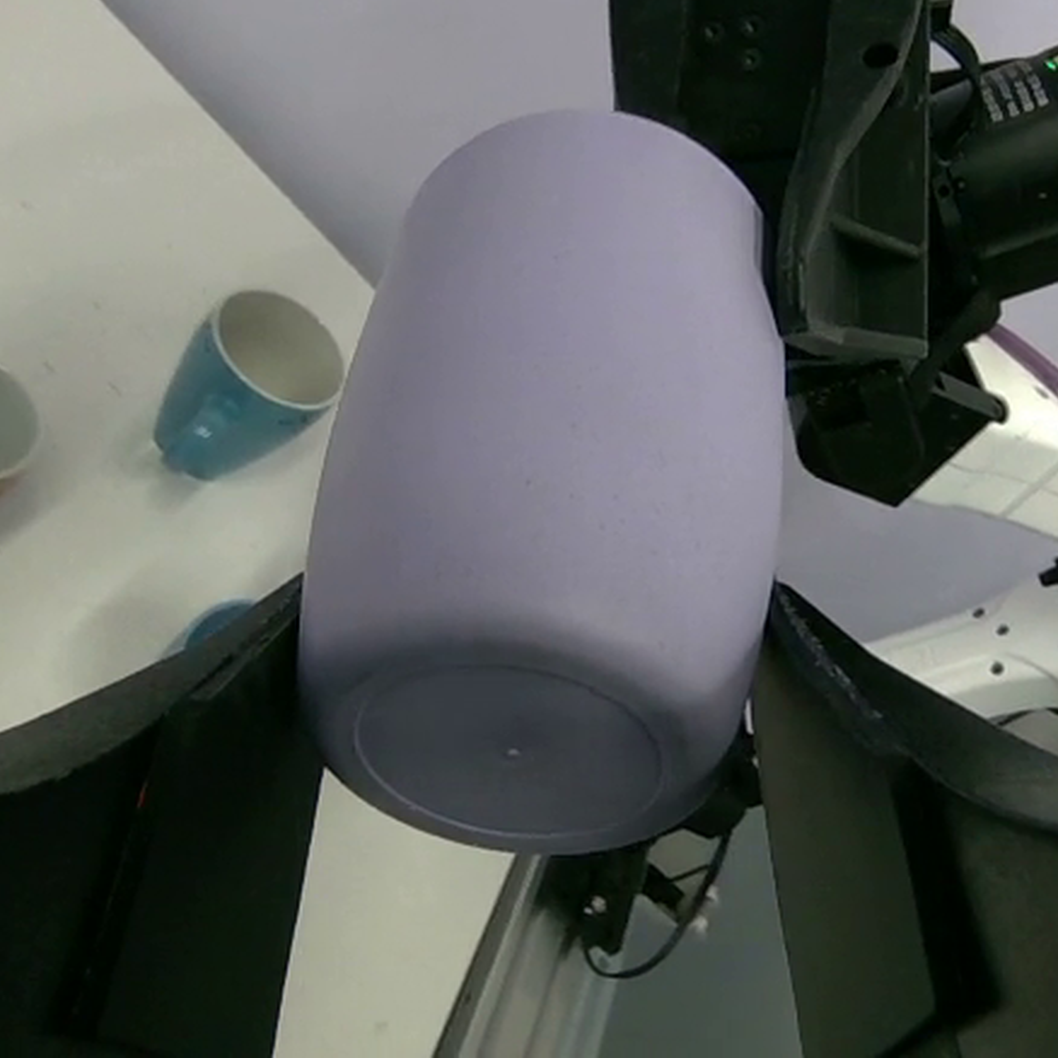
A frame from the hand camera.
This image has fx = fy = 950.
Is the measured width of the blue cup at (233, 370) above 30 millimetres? Yes
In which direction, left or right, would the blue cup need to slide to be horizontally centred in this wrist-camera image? Right
